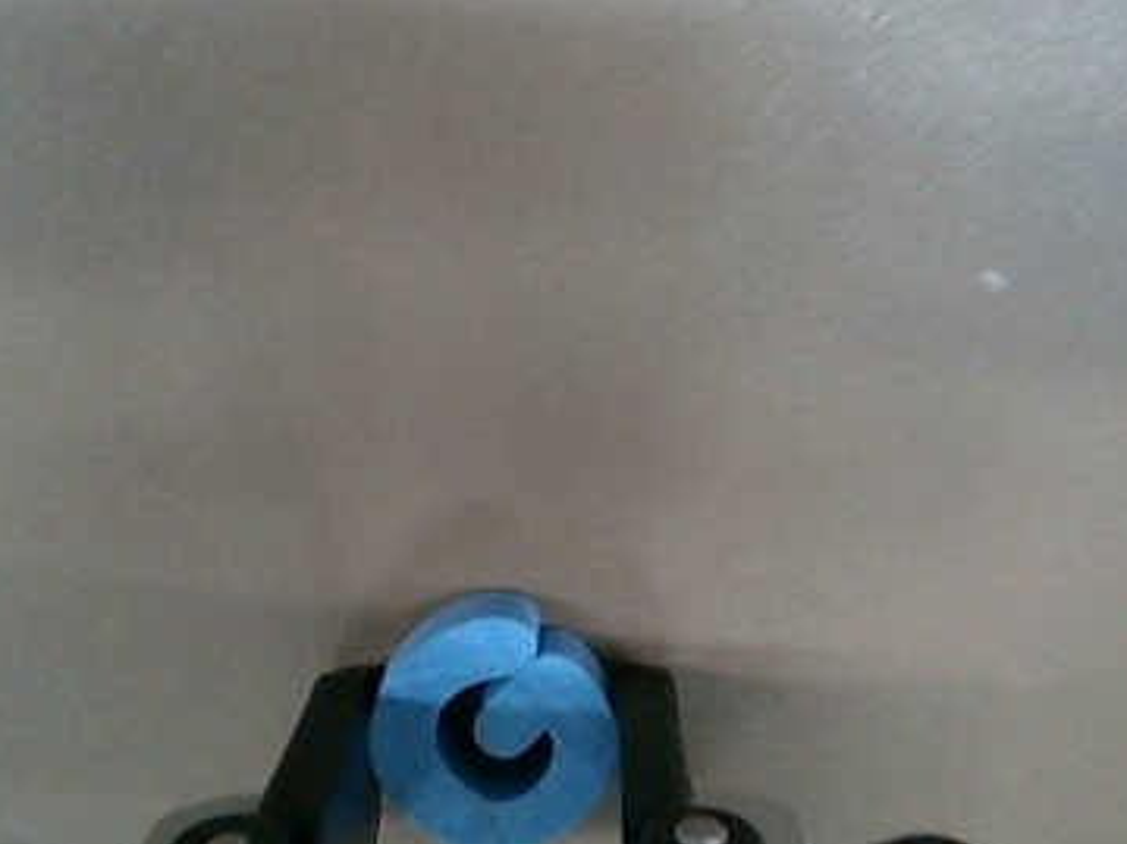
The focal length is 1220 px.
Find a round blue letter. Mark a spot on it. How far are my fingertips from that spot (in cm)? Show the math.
Where the fingertips would meet: at (492, 738), depth ≈ 16.4 cm
Round blue letter: at (488, 723), depth ≈ 14.9 cm
Ahead = object depth − fingertip depth = 14.9 − 16.4 = -1.5 cm
Right of the fingertips ≈ 0.0 cm
Down from the fingertips ≈ -0.7 cm
Straight-line distance = √(ahead² + right² + down²) = √((-1.5)² + 0.0² + (-0.7)²) = 1.7 cm
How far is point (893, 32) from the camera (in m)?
0.139
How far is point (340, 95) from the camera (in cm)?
14.1
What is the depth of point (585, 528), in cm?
15.2
